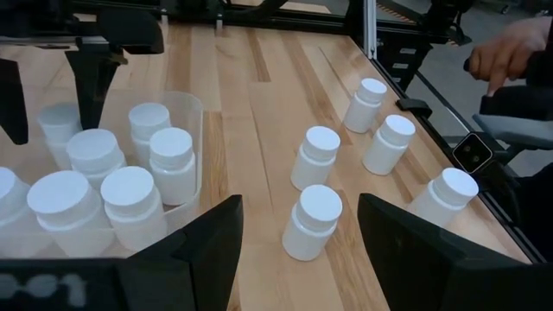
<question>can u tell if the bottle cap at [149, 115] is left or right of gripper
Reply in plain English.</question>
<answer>With respect to the fingers, the bottle cap at [149, 115] is located on the left.</answer>
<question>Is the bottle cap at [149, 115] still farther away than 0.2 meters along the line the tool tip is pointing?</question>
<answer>No.</answer>
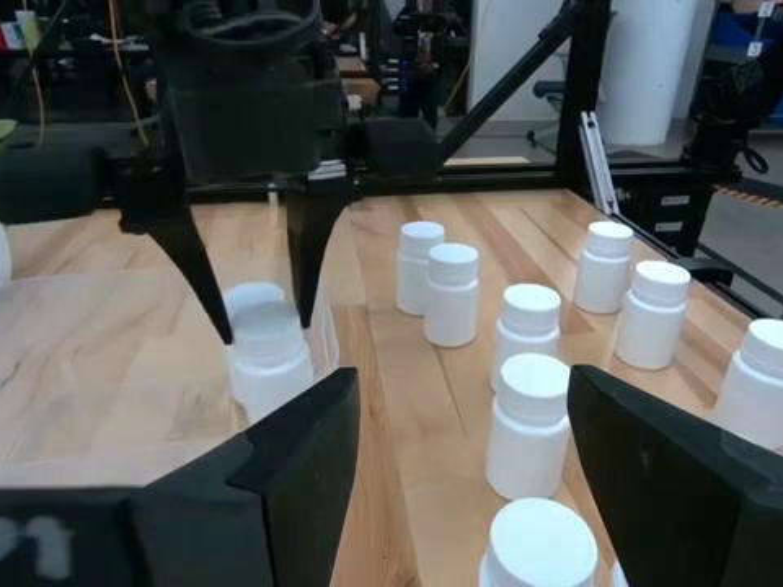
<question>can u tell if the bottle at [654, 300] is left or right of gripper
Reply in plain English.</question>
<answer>With respect to the fingers, the bottle at [654, 300] is located on the right.</answer>
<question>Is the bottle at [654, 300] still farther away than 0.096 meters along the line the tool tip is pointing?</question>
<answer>Yes.</answer>
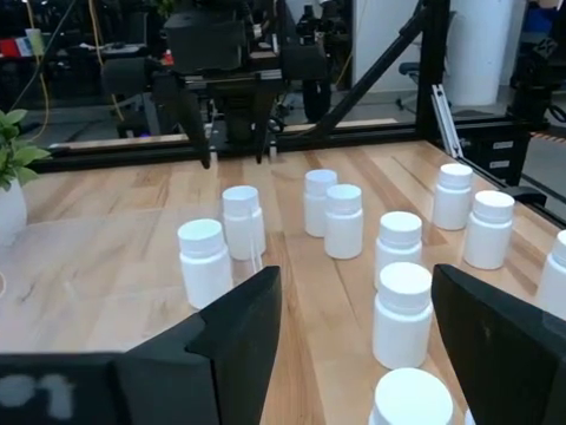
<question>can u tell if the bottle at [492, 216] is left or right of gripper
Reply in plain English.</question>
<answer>With respect to the fingers, the bottle at [492, 216] is located on the right.</answer>
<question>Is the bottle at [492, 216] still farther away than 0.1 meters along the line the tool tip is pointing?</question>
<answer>Yes.</answer>
